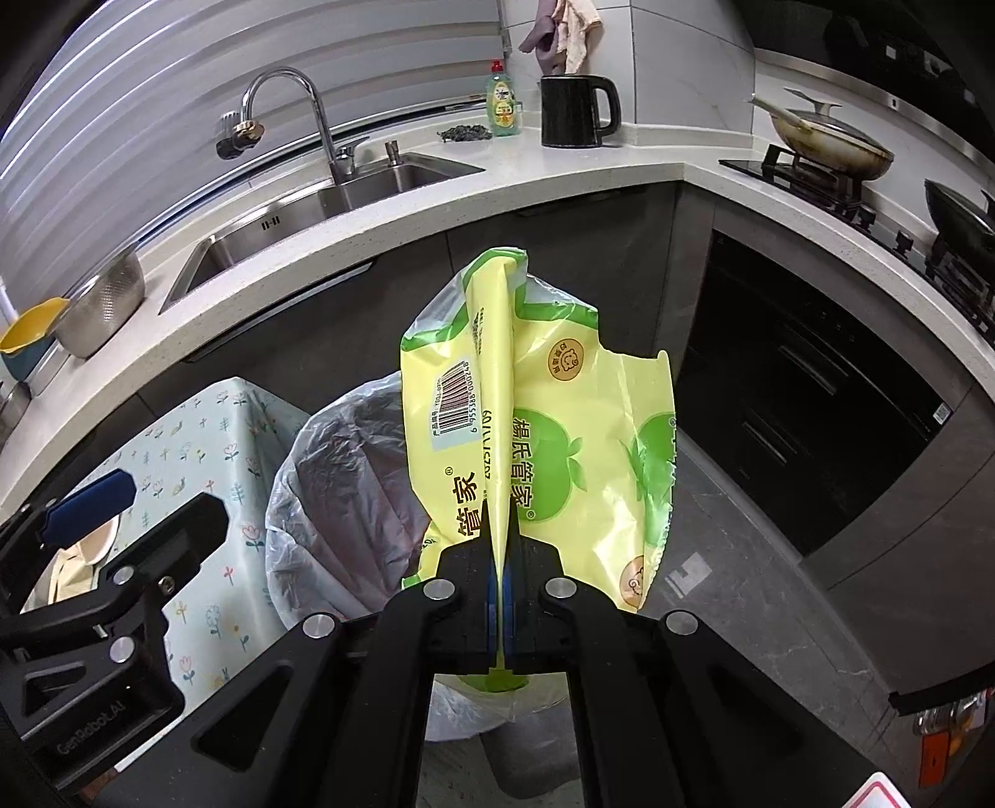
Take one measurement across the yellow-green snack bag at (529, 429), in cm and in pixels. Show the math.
Real span ~ 11.7 cm
Edges: (405, 429), (675, 429)
Apparent span = 675 - 405 = 270 px
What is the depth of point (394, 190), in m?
0.764
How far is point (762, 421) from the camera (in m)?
0.745
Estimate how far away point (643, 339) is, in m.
0.915
